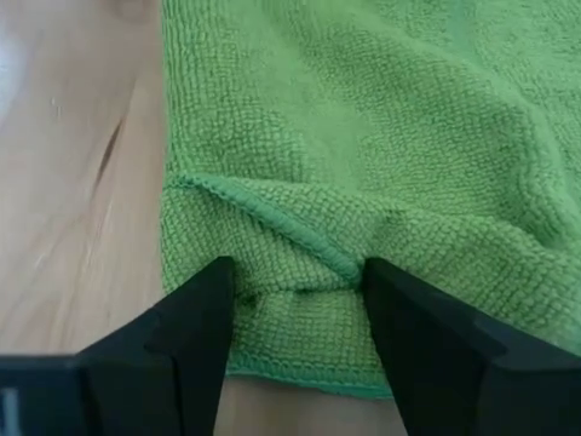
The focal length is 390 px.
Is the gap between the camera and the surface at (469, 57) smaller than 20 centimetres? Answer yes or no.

yes

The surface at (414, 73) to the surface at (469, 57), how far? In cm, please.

about 2.9 centimetres

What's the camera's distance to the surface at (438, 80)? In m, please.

about 0.137 metres

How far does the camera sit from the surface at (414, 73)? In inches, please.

about 5.5 inches

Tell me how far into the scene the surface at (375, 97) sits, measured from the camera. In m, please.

about 0.139 metres

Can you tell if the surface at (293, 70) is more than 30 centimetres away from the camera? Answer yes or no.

no

